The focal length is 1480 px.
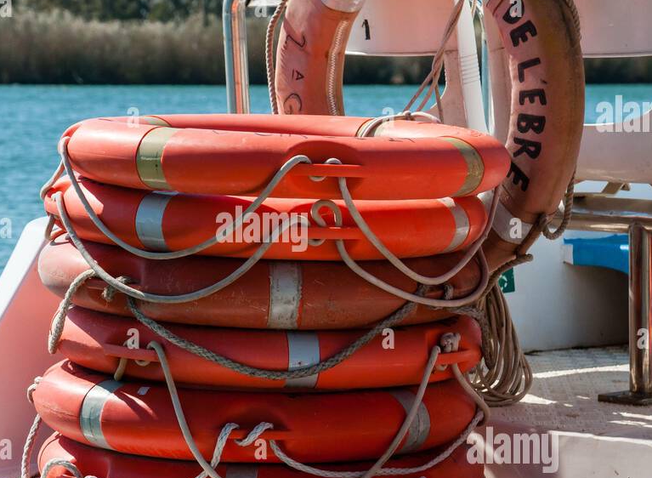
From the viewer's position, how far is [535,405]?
359cm

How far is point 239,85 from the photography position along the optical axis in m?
4.12

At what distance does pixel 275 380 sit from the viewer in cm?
283

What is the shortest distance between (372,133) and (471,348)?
1.71ft

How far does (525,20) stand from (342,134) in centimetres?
47

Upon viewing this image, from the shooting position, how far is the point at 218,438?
2.80 meters

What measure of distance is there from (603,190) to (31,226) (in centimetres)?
156

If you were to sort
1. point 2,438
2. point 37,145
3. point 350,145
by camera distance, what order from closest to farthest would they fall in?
point 350,145 < point 2,438 < point 37,145

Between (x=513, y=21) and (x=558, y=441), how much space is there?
0.92 metres

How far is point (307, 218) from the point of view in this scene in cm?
279

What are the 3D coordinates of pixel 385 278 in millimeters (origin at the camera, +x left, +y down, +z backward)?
(-115, 77, -2866)

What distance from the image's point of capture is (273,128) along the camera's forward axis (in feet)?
10.8

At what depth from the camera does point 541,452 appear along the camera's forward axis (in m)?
3.27

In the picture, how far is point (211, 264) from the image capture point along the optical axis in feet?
9.30

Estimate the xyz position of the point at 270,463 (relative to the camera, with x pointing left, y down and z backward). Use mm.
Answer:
(108, 437, -2873)

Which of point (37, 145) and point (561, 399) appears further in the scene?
point (37, 145)

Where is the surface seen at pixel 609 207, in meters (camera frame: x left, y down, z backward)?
(-0.70, -0.08, -3.68)

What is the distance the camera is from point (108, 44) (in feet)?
152

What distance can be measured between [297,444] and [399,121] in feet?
2.81

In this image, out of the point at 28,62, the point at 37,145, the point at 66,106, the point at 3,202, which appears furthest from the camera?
the point at 28,62

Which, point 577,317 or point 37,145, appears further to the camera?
point 37,145

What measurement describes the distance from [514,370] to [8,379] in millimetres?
1204

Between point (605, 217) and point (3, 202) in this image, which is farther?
point (3, 202)
